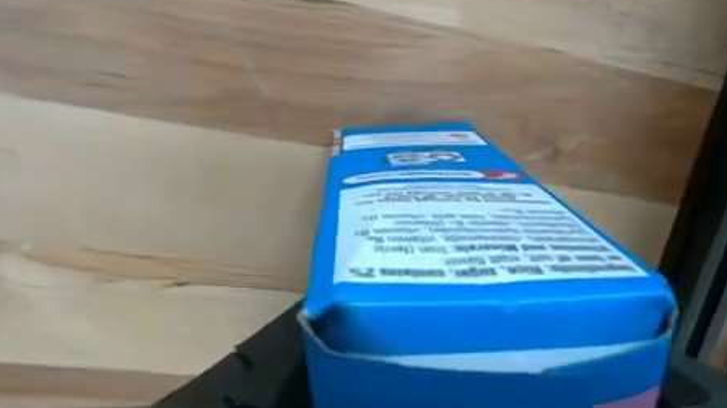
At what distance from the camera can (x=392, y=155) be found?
121mm

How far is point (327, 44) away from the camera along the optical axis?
0.162 metres

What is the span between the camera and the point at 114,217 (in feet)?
0.554

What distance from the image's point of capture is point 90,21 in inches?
5.97

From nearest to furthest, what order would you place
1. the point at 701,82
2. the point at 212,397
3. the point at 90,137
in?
the point at 212,397, the point at 90,137, the point at 701,82

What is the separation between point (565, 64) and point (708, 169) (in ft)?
0.230

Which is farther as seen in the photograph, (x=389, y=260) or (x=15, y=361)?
(x=15, y=361)

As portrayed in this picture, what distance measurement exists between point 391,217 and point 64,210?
130 mm

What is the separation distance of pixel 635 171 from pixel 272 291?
0.139 meters

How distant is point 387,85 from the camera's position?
0.168m

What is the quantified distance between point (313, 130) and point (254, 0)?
4.1cm

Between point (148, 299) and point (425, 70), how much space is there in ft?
0.388

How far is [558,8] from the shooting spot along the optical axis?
168mm

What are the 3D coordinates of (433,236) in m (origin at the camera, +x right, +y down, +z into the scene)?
(0.010, 0.004, 0.071)

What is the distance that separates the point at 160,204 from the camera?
17.0 centimetres

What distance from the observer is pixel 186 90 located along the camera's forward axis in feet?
0.526

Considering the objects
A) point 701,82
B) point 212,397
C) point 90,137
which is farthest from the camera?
point 701,82

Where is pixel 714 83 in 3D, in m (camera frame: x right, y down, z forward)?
(0.127, -0.044, 0.183)

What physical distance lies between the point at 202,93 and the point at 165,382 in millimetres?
103

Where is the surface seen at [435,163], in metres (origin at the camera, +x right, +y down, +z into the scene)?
(0.015, -0.008, 0.109)

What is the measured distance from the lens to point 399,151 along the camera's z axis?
123 mm

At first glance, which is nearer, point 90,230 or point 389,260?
point 389,260

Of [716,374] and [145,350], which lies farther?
[145,350]
